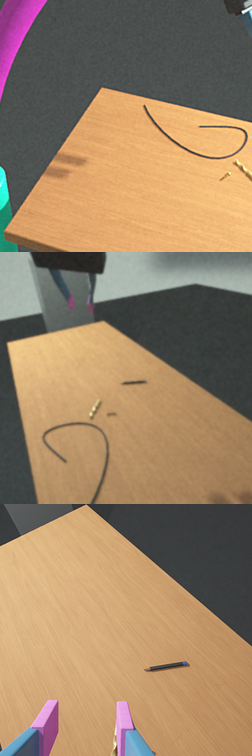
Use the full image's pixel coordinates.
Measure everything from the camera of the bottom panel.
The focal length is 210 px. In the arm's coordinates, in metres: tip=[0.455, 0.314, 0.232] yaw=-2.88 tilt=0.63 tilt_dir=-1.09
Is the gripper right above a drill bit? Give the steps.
Drill bit: pixel (114, 742)
Going straight down, the gripper lands at: (123, 741)
Offset right in the picture ~ -0.014 m
Offset up in the picture ~ -0.001 m
Picture right, in the arm's axes = (cos(yaw), sin(yaw)) = (cos(-2.88), sin(-2.88)) = (-0.966, -0.259)
Picture up, in the arm's axes = (-sin(yaw), cos(yaw)) = (0.259, -0.966)
Move = offset right * picture right + offset up * picture up = -0.014 * (-0.966, -0.259) + (-0.001) * (0.259, -0.966) = (0.013, 0.005) m
New position = tip + move = (0.455, 0.314) + (0.013, 0.005) = (0.468, 0.319) m
Distance to move = sqrt(0.013**2 + 0.005**2) = 0.014 m
Lined up (within 0.02 m)? 0.014 < 0.02, so yes
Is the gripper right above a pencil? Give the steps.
Pencil: pixel (167, 665)
Going straight down, the gripper lands at: (123, 741)
Offset right in the picture ~ 0.092 m
Offset up in the picture ~ 0.135 m
Picture right, in the arm's axes = (cos(yaw), sin(yaw)) = (cos(-2.88), sin(-2.88)) = (-0.966, -0.259)
Picture up, in the arm's axes = (-sin(yaw), cos(yaw)) = (0.259, -0.966)
Move = offset right * picture right + offset up * picture up = 0.092 * (-0.966, -0.259) + 0.135 * (0.259, -0.966) = (-0.054, -0.154) m
New position = tip + move = (0.455, 0.314) + (-0.054, -0.154) = (0.401, 0.160) m
Distance to move = sqrt((-0.054)**2 + (-0.154)**2) = 0.163 m
Lined up (within 0.02 m)? 0.163 >= 0.02, so no
